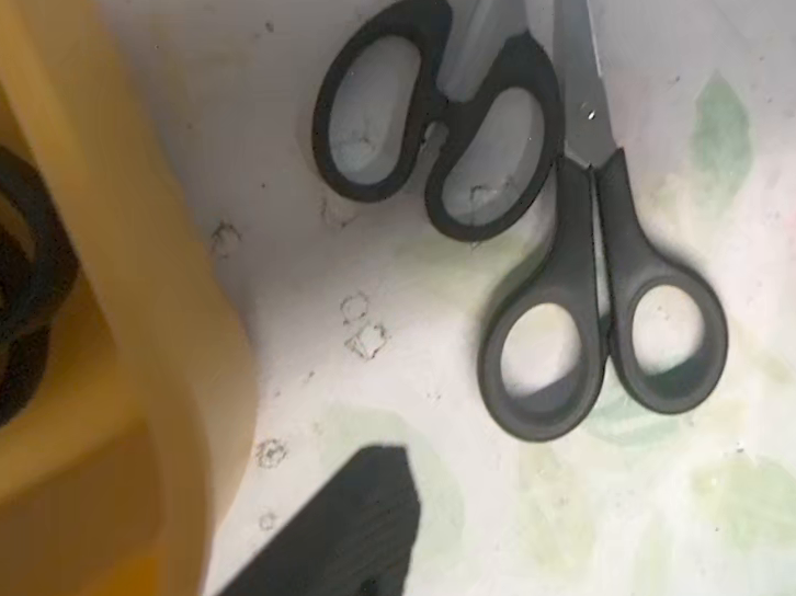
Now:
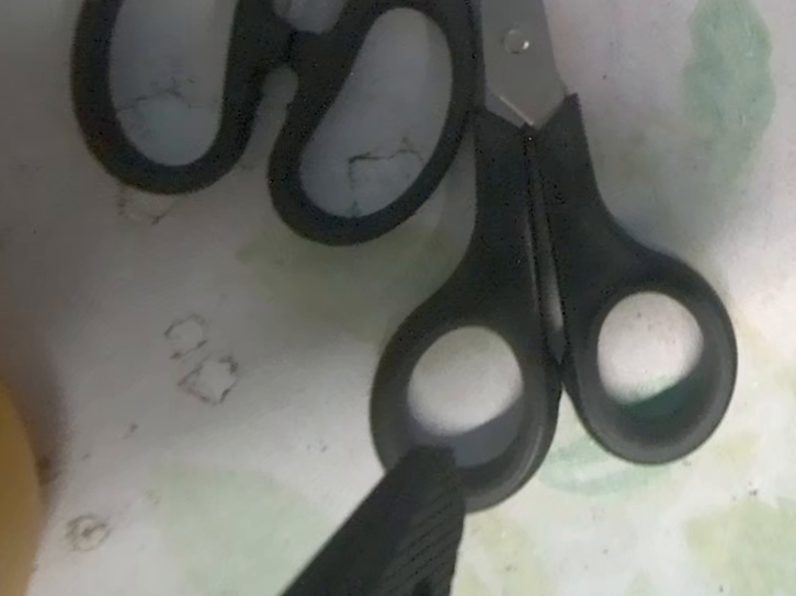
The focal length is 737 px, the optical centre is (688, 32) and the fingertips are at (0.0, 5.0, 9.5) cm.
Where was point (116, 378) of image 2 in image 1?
[304, 337]
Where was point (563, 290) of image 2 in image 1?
[610, 286]
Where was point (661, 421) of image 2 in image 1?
[675, 387]
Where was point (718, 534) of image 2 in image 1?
[715, 483]
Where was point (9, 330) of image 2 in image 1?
[240, 298]
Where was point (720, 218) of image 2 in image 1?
[716, 239]
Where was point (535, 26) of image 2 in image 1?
[598, 103]
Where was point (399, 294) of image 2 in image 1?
[499, 284]
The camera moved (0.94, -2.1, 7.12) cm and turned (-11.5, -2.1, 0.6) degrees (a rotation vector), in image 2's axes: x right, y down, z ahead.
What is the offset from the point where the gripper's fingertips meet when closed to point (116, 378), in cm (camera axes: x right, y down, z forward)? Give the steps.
Same point in image 1: (304, 337)
Lens distortion: small
Without the rotation = (304, 337) rotated by (11.5, 2.1, -0.6) degrees = (361, 175)
Parallax in x = 361 − 116 = 245 px
Pixels from centre = 361 − 688 = -327 px
Depth = (focal length × move right − pixels from centre × move ahead) ÷ parallax = (737 × 0.94 − (-327) × 7.12) ÷ 245 = (692.78 − (-2328.24)) ÷ 245 = 3021.02 ÷ 245 = 12.3 cm
Right of the camera ≈ -9.6 cm
Down from the camera ≈ 5.4 cm
From the fingertips = (right, down, depth) − fingertips = (-9.6, 5.4, 12.3) − (0.0, 5.0, 9.5) = (-9.6, 0.4, 2.8) cm
Is that point where the fingertips would close? no
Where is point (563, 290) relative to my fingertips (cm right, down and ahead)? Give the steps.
Same point in image 1: (610, 286)
Lens distortion: small
Without the rotation = (610, 286) rotated by (11.5, 2.1, -0.6) degrees = (642, 129)
Parallax in y = 129 − 290 = -161 px
Pixels from centre = 129 − 32 = 97 px
Depth = (focal length × move down − pixels from centre × move ahead) ÷ parallax = (737 × (-2.1) − 97 × 7.12) ÷ (-161) = (-1547.7 − 690.64) ÷ (-161) = -2238.34 ÷ (-161) = 13.9 cm
Right of the camera ≈ -2.3 cm
Down from the camera ≈ 4.5 cm
From the fingertips = (right, down, depth) − fingertips = (-2.3, 4.5, 13.9) − (0.0, 5.0, 9.5) = (-2.3, -0.5, 4.4) cm
Is that point where the fingertips would close? no
